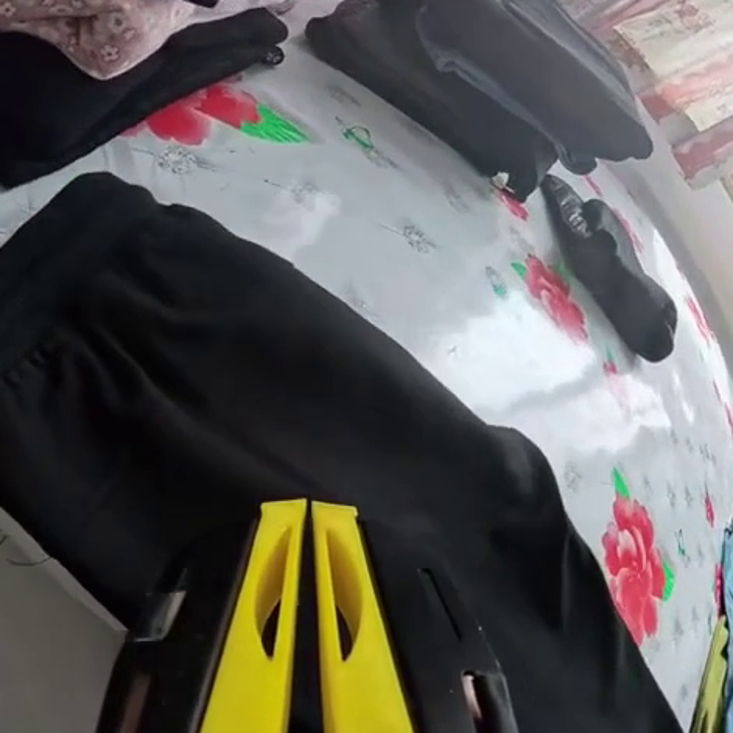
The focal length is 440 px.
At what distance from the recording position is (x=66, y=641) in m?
0.603

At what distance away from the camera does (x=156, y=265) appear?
187mm

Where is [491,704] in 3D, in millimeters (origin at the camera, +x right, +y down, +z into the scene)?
(24, 56, 58)

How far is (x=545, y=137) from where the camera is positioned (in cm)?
56.7

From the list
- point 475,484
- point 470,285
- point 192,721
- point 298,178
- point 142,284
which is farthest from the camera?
point 470,285

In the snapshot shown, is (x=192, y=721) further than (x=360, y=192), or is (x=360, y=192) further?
(x=360, y=192)

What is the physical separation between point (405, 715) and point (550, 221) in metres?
0.748

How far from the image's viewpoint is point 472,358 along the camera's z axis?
0.393 m

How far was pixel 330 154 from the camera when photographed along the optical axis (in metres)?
0.411

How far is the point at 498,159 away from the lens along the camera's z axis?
586 millimetres

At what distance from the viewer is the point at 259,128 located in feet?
1.224

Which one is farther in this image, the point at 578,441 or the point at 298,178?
the point at 578,441

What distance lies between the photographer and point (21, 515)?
0.123 m

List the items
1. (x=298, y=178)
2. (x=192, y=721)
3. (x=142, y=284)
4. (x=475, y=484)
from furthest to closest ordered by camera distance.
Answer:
(x=298, y=178) → (x=475, y=484) → (x=142, y=284) → (x=192, y=721)

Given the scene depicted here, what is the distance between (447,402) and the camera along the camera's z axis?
0.919 feet

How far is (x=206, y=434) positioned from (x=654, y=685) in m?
0.552

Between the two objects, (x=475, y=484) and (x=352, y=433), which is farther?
(x=475, y=484)

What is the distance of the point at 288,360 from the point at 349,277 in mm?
148

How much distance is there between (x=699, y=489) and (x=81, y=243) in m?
0.981

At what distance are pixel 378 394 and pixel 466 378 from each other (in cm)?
15.1

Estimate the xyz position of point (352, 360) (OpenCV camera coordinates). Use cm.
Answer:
(-0.7, -0.4, 23.6)

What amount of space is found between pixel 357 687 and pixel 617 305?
28.14 inches

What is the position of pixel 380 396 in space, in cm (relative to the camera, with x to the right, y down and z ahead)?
(0.8, 1.6, 24.6)
